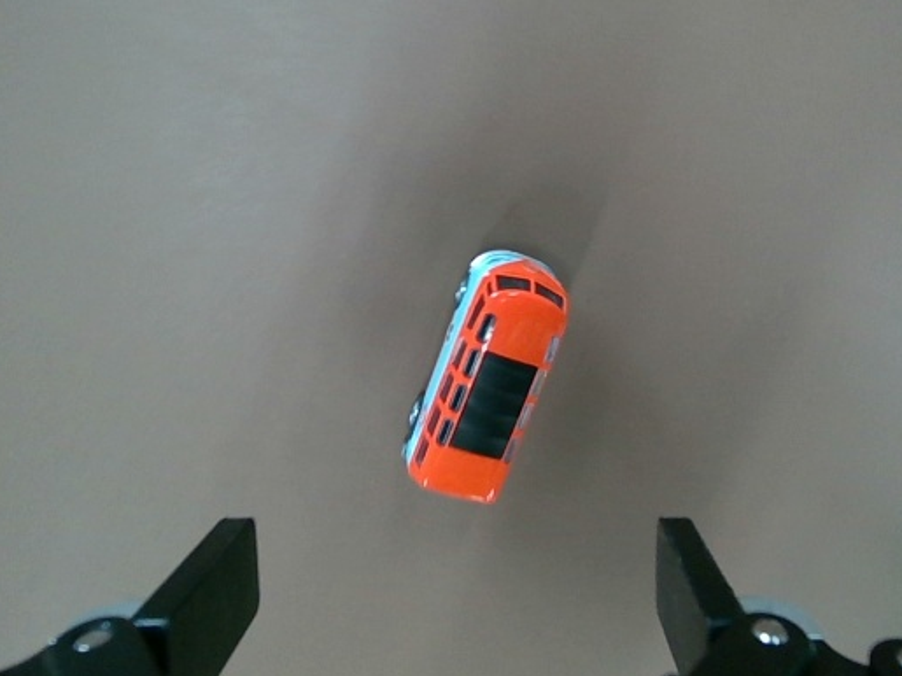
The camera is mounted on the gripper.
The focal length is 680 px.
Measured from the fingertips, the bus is 0.160 m away.
